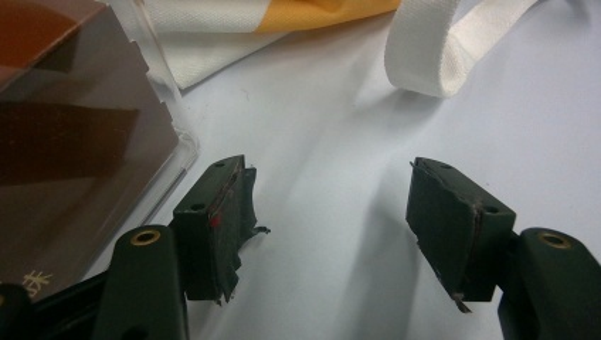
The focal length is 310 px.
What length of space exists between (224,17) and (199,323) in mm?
109

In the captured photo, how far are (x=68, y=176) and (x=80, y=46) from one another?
31mm

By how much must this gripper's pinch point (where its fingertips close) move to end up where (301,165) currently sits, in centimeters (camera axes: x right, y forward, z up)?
(-0.9, 0.7, 1.0)

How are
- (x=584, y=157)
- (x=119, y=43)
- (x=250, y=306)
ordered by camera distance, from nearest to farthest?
(x=119, y=43), (x=250, y=306), (x=584, y=157)

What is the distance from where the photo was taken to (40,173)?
0.222ft

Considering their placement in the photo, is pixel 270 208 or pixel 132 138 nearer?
pixel 132 138

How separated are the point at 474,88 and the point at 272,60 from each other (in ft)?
0.322

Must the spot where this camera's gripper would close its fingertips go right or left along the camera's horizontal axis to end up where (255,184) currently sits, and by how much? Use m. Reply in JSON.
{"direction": "left", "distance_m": 0.026}

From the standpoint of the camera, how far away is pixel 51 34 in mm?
62

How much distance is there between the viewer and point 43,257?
0.076 meters

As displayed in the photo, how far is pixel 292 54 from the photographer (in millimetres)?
153

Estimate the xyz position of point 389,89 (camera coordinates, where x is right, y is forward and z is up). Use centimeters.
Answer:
(4.1, 14.4, 3.8)

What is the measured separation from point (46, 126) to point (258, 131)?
0.241ft

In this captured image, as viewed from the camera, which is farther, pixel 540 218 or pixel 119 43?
pixel 540 218

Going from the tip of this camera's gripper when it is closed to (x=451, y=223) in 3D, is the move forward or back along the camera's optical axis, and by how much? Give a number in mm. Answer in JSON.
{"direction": "back", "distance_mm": 41}

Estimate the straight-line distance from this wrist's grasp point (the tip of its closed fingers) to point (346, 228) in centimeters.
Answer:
1.6

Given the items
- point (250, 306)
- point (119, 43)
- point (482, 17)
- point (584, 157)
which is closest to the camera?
point (119, 43)

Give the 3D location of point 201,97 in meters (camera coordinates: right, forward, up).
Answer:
(-0.044, 0.136, 0.033)

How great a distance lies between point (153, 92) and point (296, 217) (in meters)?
0.061

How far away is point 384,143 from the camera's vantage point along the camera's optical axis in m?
0.128

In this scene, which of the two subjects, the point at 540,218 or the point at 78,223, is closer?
the point at 78,223

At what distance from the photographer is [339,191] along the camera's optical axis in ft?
0.381

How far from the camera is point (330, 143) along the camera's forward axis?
0.416 feet

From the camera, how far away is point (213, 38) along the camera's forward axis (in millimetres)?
129

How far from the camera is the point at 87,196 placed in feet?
0.269

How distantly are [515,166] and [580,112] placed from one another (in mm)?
53

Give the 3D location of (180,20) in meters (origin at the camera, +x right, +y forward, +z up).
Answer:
(-0.045, 0.115, 0.056)
